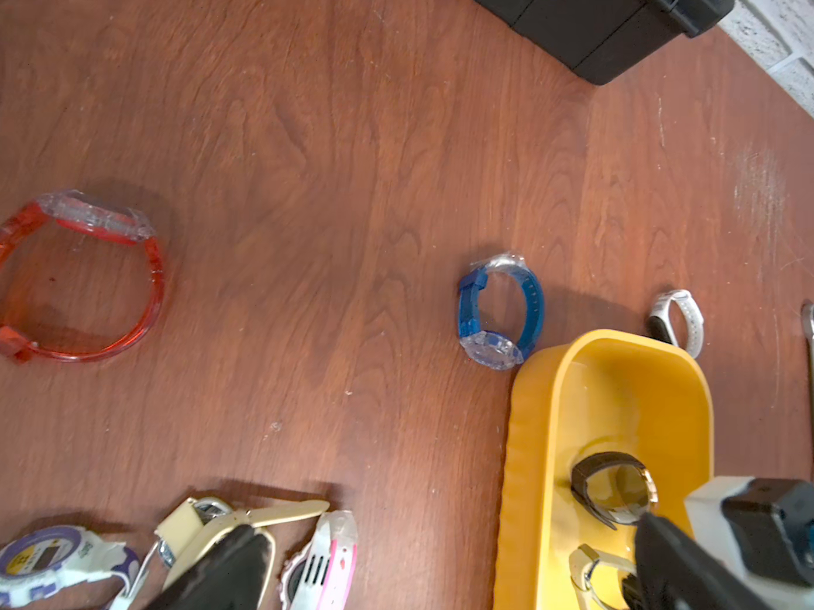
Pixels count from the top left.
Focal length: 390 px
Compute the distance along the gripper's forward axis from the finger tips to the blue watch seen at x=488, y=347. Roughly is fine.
Roughly 6 in
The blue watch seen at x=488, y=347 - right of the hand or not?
Yep
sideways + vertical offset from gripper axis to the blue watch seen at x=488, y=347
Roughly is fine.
1 in to the right; 2 in down
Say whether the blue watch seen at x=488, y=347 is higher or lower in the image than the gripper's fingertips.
Higher
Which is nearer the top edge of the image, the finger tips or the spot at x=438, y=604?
The finger tips
